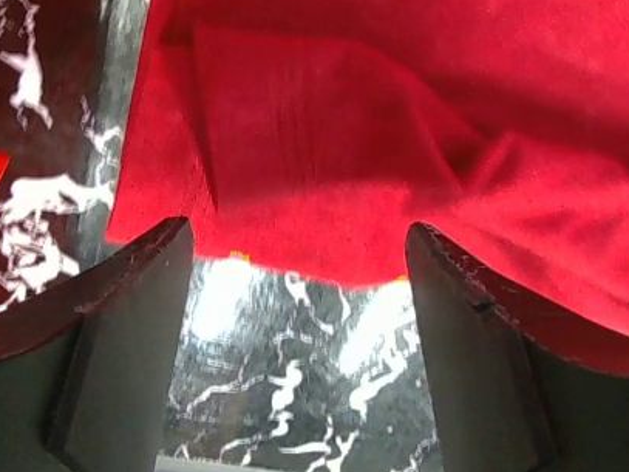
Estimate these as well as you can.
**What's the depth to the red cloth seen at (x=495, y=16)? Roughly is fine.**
15 centimeters.

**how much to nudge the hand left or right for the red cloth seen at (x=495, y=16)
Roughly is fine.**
Right by 5 centimeters.

